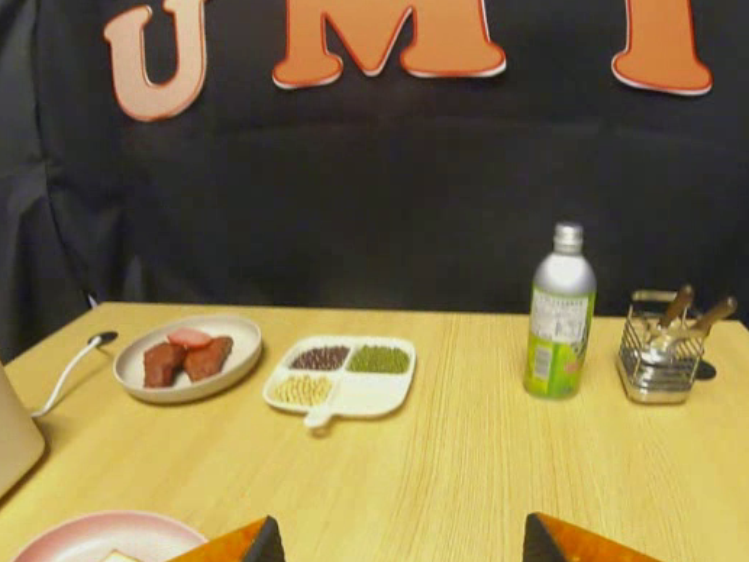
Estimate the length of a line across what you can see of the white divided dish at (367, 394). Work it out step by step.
Real size ≈ 16.1 cm
Edges: (265, 382), (410, 382)
Size in the image = 410 - 265 = 145 px
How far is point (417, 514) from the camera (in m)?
0.341
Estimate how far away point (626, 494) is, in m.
0.337
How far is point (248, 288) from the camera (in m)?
0.907
